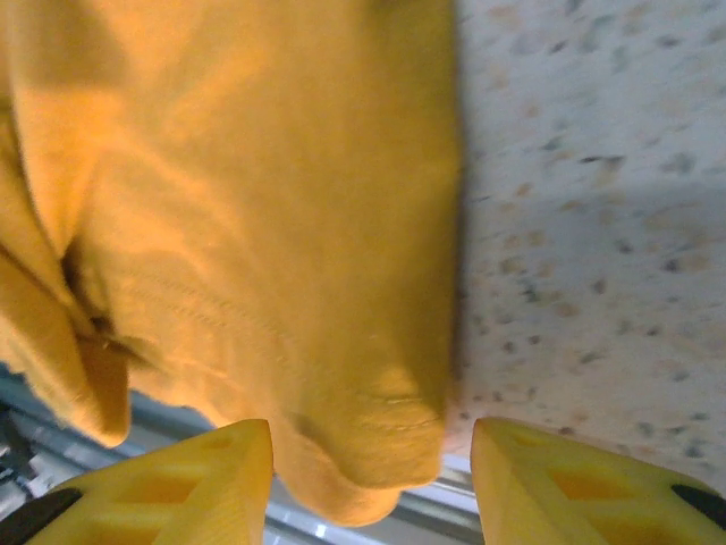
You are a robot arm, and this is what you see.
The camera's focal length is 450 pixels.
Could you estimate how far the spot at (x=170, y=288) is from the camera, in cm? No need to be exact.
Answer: 12 cm.
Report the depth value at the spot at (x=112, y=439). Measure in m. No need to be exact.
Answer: 0.14 m.
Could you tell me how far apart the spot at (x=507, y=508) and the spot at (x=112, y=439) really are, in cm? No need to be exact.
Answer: 12 cm.
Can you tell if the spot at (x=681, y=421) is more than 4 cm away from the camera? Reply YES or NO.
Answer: YES.
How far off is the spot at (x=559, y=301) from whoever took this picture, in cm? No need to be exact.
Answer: 7 cm.
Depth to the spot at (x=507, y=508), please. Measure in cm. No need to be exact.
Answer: 7 cm.
